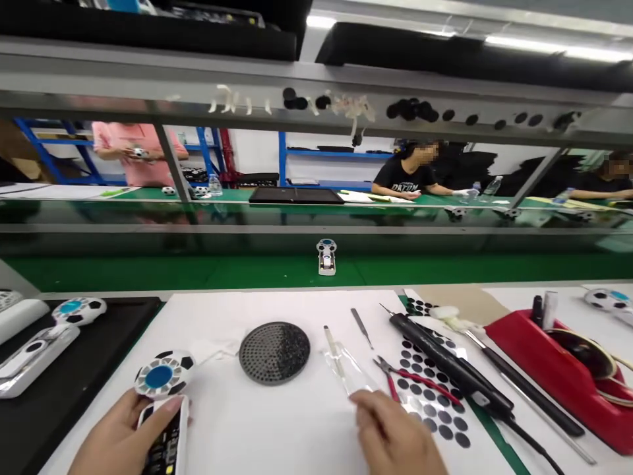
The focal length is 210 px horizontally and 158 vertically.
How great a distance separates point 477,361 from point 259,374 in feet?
1.235

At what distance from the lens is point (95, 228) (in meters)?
1.268

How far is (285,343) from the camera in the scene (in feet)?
1.165

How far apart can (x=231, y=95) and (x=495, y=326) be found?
672 millimetres

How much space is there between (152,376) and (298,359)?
0.196 metres

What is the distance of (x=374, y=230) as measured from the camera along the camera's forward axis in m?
1.328

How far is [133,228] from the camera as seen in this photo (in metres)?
1.316

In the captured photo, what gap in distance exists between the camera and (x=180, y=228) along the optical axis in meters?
1.370

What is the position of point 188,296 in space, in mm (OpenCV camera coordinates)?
(-291, 178, 459)

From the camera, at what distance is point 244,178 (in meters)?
3.117

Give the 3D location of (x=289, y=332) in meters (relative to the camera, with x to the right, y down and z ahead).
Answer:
(-0.050, 0.232, 0.376)

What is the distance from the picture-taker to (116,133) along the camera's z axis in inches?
43.63

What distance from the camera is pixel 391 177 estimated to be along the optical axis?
59.58 inches

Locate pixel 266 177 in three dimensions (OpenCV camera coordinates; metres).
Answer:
(-0.719, -1.135, 2.961)

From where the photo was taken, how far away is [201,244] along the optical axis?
143.7cm

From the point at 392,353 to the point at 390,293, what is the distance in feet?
0.578
